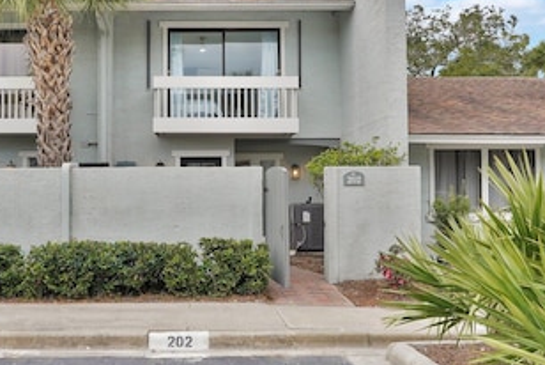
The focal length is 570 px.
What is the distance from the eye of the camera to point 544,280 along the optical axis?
3.92 meters

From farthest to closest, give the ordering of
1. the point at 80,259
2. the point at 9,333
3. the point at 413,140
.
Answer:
the point at 413,140 → the point at 80,259 → the point at 9,333

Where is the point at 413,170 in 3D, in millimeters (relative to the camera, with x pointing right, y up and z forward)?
(2374, 203, 10311)

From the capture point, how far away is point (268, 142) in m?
15.3

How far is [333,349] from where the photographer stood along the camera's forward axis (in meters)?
6.51

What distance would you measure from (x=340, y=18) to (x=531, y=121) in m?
5.04

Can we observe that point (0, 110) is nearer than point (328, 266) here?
No

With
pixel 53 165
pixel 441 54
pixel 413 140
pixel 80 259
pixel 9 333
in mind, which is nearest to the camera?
pixel 9 333

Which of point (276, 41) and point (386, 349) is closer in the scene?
point (386, 349)

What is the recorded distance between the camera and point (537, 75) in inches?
1229

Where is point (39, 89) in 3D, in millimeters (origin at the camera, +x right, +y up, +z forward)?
(-4200, 1677, 9899)

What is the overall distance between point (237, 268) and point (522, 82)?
1272 centimetres

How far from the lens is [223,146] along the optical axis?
14.6m

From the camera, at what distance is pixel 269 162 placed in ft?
50.5

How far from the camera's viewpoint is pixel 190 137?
1434 cm

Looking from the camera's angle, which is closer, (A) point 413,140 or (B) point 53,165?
(B) point 53,165

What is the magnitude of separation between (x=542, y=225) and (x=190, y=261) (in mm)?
5242

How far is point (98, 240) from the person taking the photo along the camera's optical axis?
30.6 feet

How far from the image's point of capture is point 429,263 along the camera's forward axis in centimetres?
488

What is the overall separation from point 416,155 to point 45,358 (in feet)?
32.8

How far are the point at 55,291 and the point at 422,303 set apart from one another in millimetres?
5452

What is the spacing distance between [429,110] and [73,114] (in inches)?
344

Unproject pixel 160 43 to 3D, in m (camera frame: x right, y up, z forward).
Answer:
(-2.87, 3.52, 14.28)
